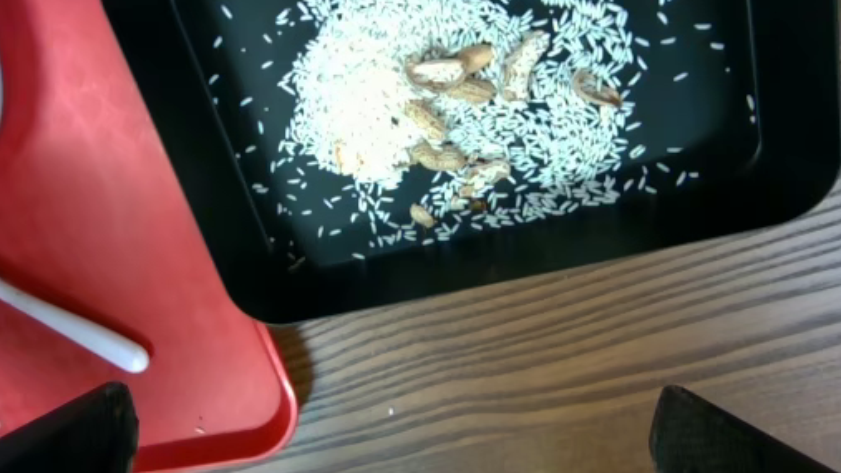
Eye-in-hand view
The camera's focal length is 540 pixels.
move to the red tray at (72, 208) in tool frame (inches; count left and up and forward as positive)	7.3, -2.1, 8.1
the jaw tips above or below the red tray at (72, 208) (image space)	below
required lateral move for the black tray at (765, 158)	right
